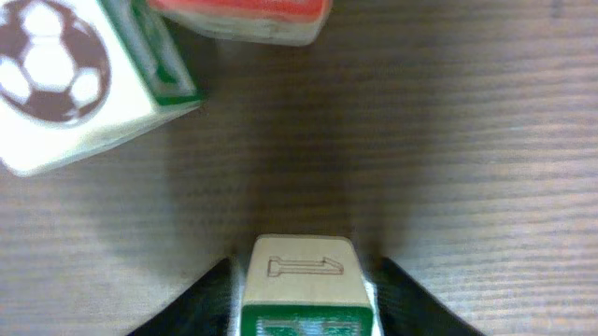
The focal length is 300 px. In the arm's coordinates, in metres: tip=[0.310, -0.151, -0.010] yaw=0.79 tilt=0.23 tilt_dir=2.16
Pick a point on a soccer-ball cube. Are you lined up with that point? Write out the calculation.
Soccer-ball cube: pixel (54, 64)
Where the gripper would land: (298, 271)
Gap right in the picture ≈ -0.044 m
Gap up in the picture ≈ 0.060 m
Picture right, in the arm's axes = (cos(yaw), sin(yaw)) = (cos(0.79), sin(0.79)) = (0.704, 0.710)
Picture up, in the arm's axes = (-sin(yaw), cos(yaw)) = (-0.710, 0.704)
Move = gap right × picture right + gap up × picture up = -0.044 × (0.704, 0.710) + 0.060 × (-0.710, 0.704) = (-0.074, 0.011) m
Target = tip + move = (0.310, -0.151) + (-0.074, 0.011) = (0.236, -0.140) m
Length of the move = √((-0.074)² + 0.011²) = 0.075 m
Lined up (within 0.02 m)? 0.075 ≥ 0.02, so no
